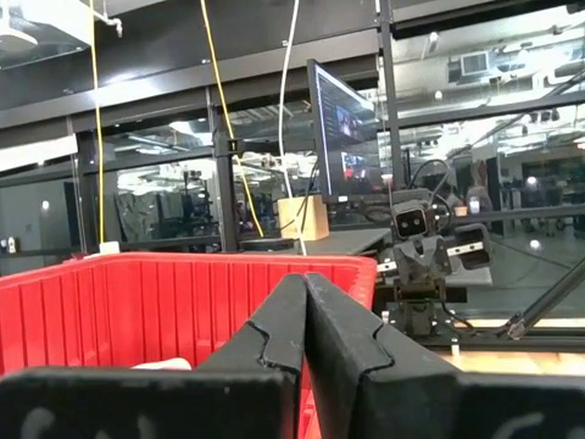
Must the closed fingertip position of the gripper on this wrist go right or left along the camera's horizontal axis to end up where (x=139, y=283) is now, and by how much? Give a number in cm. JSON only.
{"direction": "left", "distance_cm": 26.9}

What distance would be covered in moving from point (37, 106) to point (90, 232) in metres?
1.376

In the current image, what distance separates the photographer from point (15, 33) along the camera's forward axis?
2635mm

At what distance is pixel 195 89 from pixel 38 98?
6.055 ft

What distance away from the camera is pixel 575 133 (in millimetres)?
2730

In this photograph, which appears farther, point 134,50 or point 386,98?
point 134,50

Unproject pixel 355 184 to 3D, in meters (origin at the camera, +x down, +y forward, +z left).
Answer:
(-0.112, 1.296, -0.201)

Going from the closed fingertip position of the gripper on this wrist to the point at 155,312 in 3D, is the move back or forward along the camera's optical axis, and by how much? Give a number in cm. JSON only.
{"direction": "forward", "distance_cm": 55.1}

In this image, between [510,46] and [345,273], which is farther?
[510,46]

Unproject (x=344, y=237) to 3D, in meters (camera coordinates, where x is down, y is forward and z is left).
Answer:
(0.071, 1.601, -0.205)

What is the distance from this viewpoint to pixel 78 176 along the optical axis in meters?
4.003

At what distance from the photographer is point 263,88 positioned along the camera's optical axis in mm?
2960

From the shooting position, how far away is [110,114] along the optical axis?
3.532 metres

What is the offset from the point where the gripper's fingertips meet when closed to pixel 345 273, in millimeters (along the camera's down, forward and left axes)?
(59, 473, -74)

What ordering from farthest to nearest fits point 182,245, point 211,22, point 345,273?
point 182,245
point 211,22
point 345,273

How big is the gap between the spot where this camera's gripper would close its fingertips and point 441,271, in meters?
0.540

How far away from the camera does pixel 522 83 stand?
9.206ft

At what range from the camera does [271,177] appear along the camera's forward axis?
10.136 feet

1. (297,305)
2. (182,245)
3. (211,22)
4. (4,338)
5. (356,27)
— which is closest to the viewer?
(297,305)

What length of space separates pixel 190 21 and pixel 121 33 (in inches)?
27.58

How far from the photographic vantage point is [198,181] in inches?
149.87

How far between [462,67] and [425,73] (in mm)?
245

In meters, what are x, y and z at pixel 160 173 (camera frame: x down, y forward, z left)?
(-0.463, 3.920, 1.344)

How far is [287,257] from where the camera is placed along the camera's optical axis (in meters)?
0.614

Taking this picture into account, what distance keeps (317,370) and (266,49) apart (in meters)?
3.125

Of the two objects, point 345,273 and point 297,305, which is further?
point 345,273

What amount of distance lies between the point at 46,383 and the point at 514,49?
3371 mm
